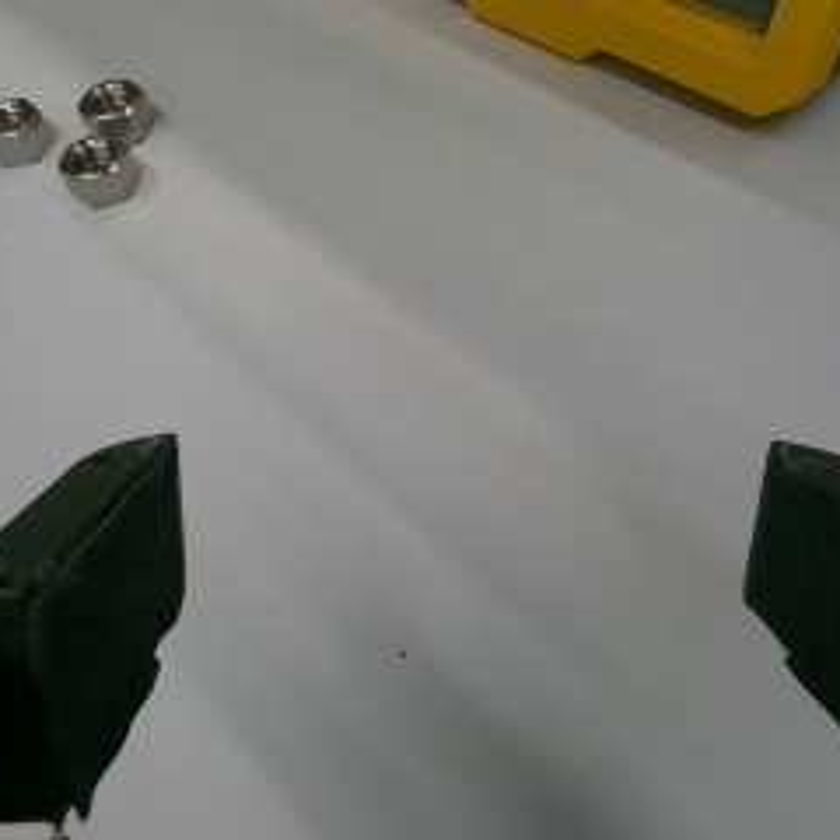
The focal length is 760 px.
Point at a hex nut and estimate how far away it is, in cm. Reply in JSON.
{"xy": [99, 166], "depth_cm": 25.4}
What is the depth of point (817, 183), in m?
0.224
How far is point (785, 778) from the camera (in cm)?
14.2
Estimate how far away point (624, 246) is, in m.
0.217
